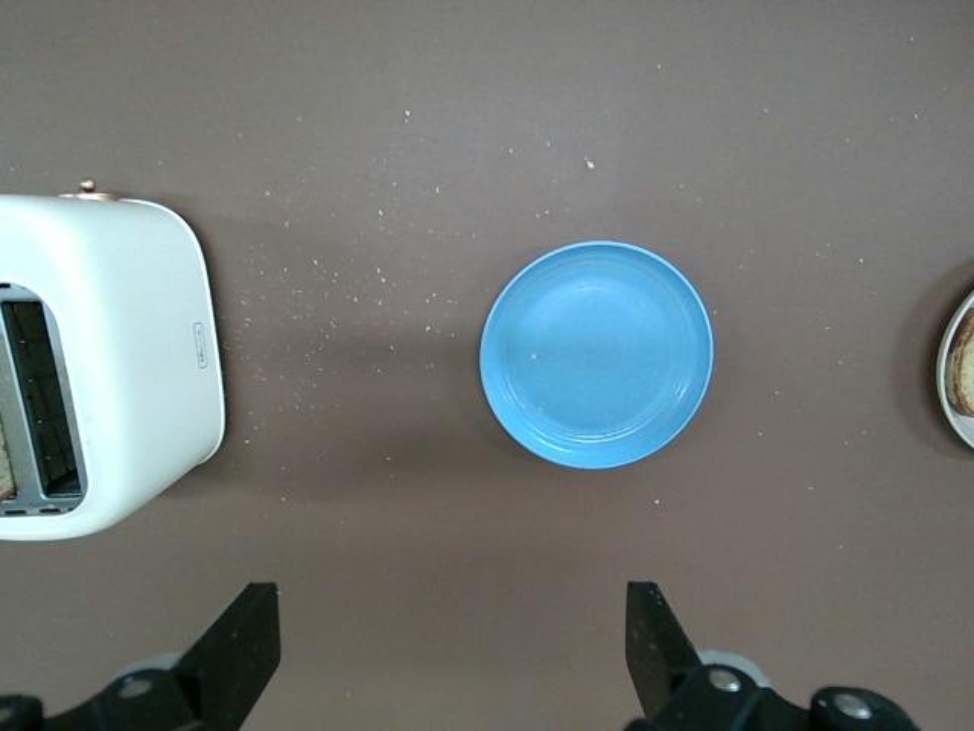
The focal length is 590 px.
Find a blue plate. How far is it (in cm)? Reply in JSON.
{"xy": [597, 343], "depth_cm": 51.6}
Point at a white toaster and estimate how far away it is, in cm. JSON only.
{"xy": [110, 354], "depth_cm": 36.7}
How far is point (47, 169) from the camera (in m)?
0.48
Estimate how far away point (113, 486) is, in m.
0.38
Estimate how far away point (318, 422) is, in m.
0.54
